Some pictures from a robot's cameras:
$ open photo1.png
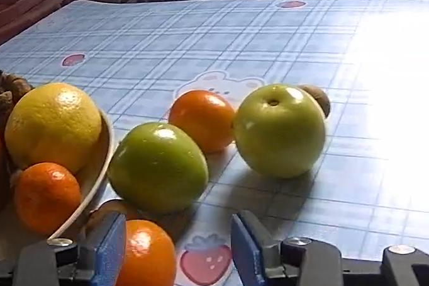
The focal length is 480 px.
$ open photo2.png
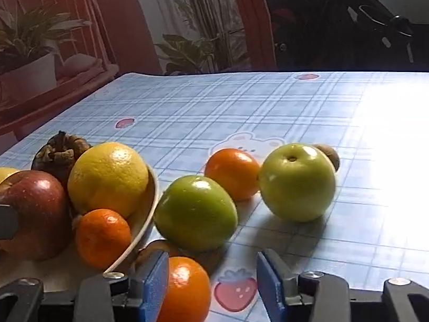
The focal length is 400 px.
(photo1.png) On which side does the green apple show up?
Right.

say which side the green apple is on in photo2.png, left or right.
Right.

